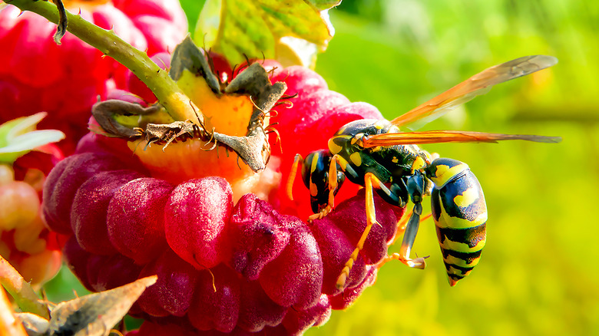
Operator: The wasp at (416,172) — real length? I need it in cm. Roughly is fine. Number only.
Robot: 2
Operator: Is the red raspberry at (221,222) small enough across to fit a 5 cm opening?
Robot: Yes.
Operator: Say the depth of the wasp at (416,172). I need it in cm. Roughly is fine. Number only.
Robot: 5
